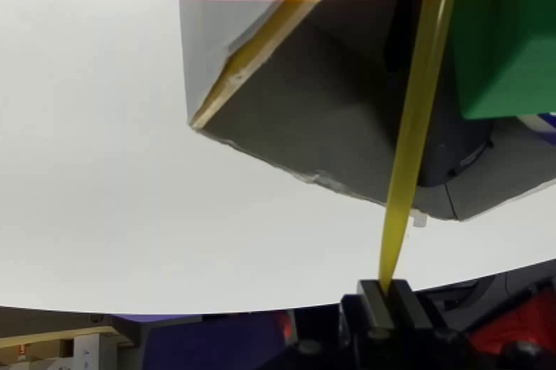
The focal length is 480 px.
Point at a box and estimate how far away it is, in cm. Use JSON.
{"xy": [94, 346], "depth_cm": 189.0}
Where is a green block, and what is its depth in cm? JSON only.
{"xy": [554, 55], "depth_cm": 12.4}
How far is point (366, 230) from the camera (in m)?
0.51
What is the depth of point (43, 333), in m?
1.81
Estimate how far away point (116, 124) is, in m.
0.30
